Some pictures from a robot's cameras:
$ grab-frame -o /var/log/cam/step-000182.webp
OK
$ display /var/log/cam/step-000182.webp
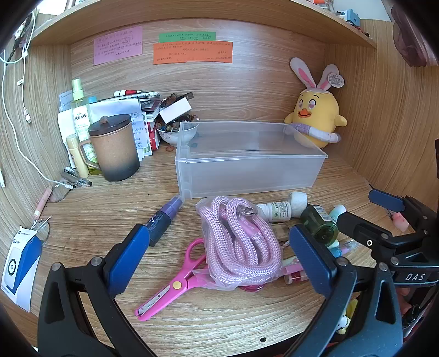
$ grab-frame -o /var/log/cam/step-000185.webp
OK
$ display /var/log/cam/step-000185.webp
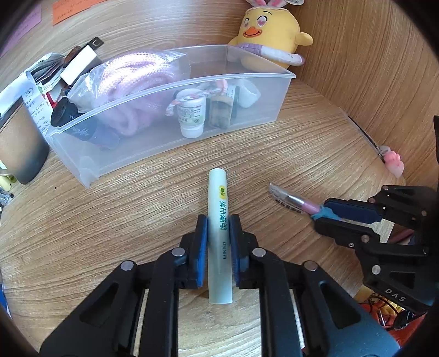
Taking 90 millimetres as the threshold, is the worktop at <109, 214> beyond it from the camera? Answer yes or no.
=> Yes
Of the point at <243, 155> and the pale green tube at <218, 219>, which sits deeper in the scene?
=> point at <243, 155>
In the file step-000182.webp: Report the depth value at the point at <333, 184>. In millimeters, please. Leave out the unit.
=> 310
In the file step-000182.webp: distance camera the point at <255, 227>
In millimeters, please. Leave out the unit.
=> 188
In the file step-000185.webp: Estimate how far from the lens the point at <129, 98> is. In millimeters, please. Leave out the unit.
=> 100
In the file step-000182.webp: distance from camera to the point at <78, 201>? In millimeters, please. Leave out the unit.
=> 239
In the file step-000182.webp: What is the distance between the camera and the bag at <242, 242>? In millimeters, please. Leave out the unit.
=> 162
